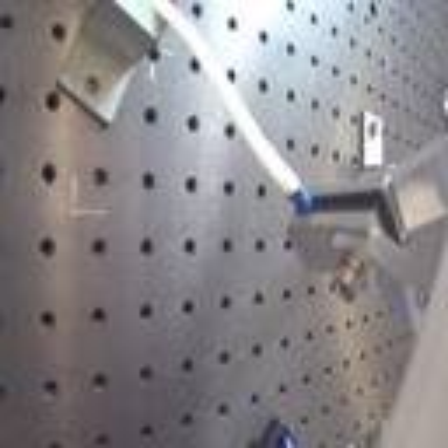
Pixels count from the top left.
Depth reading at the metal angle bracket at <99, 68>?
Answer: 16.0 cm
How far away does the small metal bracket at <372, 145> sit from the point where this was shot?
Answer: 29.5 cm
